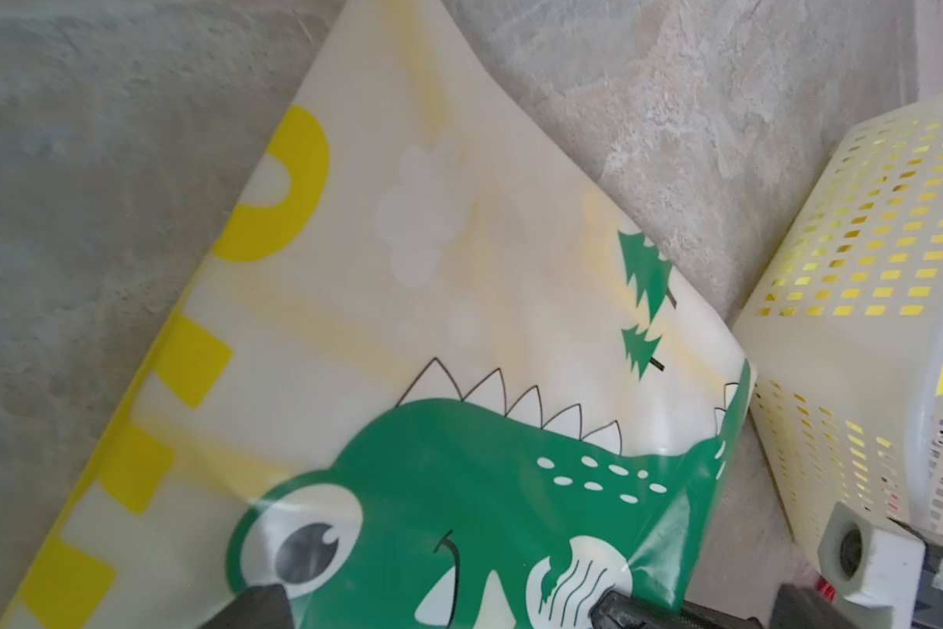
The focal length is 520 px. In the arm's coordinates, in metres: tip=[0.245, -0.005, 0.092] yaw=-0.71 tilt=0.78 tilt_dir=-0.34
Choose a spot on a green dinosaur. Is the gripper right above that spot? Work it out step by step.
Green dinosaur: at (469, 495)
Where the gripper would land: (380, 462)
Gap right in the image ≈ 0.026 m
Gap up in the image ≈ -0.018 m
Image right, in the arm's axes = (cos(yaw), sin(yaw)) = (cos(-0.71), sin(-0.71)) = (0.758, -0.652)
Image up, in the arm's axes = (-sin(yaw), cos(yaw)) = (0.652, 0.758)
Move = gap right × image right + gap up × image up = 0.026 × (0.758, -0.652) + (-0.018) × (0.652, 0.758) = (0.008, -0.031) m
Goal = tip + move = (0.245, -0.005) + (0.008, -0.031) = (0.253, -0.036) m
Distance to move = √(0.008² + (-0.031)²) = 0.032 m
Lined up (within 0.02 m)? 0.032 ≥ 0.02, so no
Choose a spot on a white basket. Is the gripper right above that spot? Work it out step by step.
White basket: at (846, 323)
Where the gripper would land: (380, 462)
Gap right in the image ≈ 0.199 m
Gap up in the image ≈ 0.011 m
Image right, in the arm's axes = (cos(yaw), sin(yaw)) = (cos(-0.71), sin(-0.71)) = (0.758, -0.652)
Image up, in the arm's axes = (-sin(yaw), cos(yaw)) = (0.652, 0.758)
Move = gap right × image right + gap up × image up = 0.199 × (0.758, -0.652) + 0.011 × (0.652, 0.758) = (0.158, -0.121) m
Goal = tip + move = (0.245, -0.005) + (0.158, -0.121) = (0.403, -0.126) m
Distance to move = √(0.158² + (-0.121)²) = 0.199 m
Lined up (within 0.02 m)? 0.199 ≥ 0.02, so no
